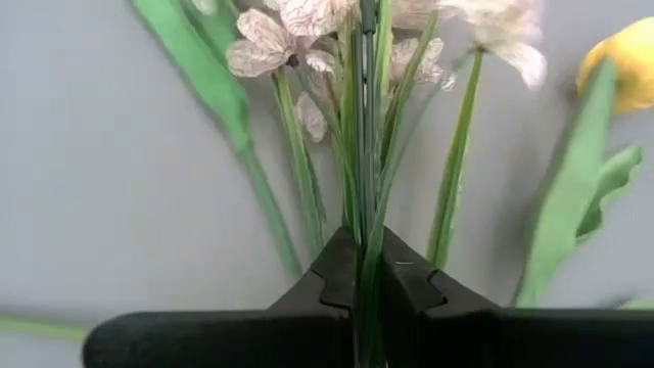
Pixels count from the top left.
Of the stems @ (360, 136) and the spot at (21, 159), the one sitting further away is the spot at (21, 159).
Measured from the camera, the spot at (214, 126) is 13.8 cm away.
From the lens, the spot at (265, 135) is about 13.9 cm away.
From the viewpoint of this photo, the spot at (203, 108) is 14.0 cm away.
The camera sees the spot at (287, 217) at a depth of 13.2 cm.
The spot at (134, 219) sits 12.7 cm from the camera.
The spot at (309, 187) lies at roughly 12.8 cm from the camera.
